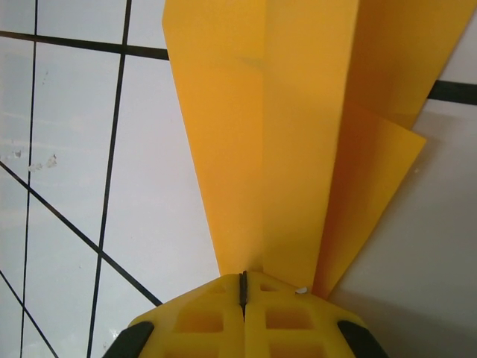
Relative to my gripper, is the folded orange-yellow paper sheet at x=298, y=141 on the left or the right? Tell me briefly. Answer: From what I can see, right.
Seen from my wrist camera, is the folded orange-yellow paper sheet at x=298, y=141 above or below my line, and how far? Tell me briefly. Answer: A correction of 0.048m up.
